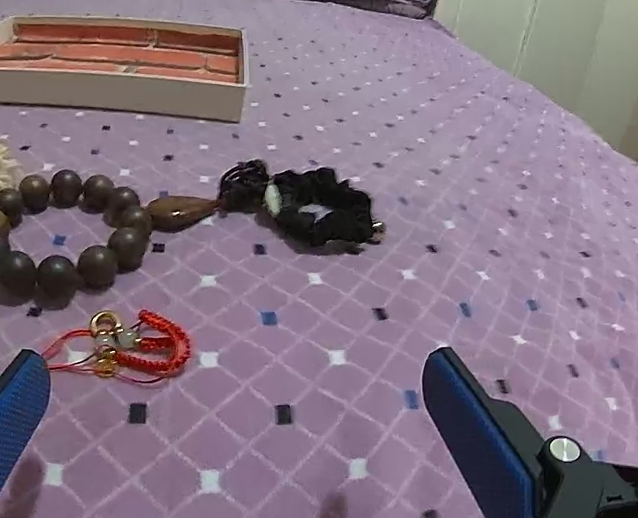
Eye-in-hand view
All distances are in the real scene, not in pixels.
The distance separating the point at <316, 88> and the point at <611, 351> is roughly 40.1 cm.
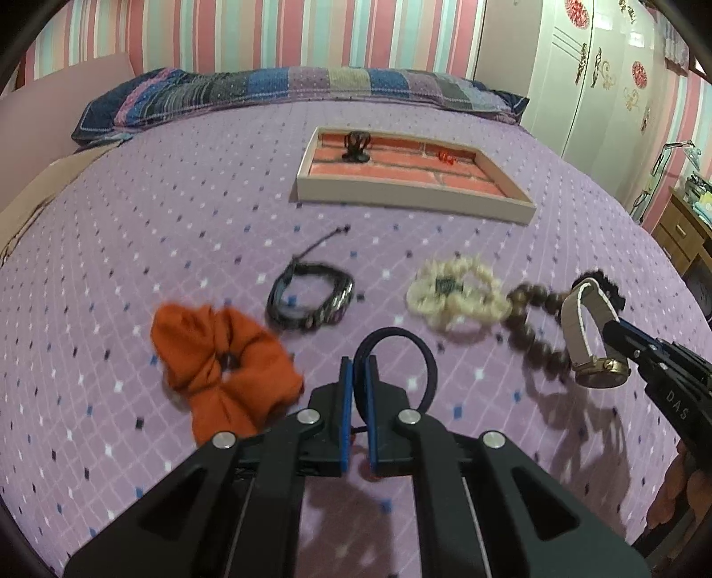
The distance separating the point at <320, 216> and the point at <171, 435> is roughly 25.7 cm.
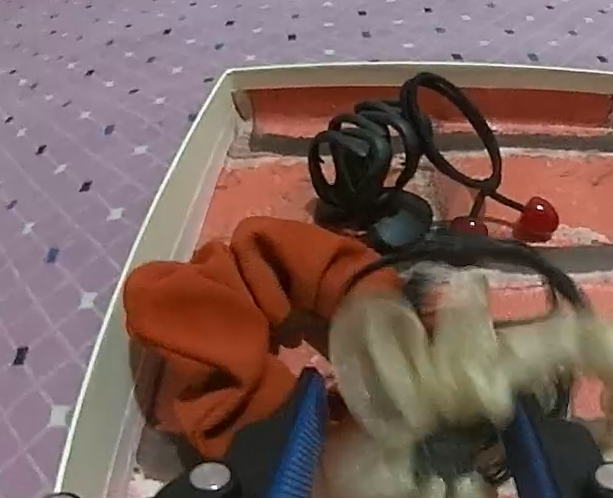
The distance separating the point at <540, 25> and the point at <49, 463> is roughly 41.4 cm.
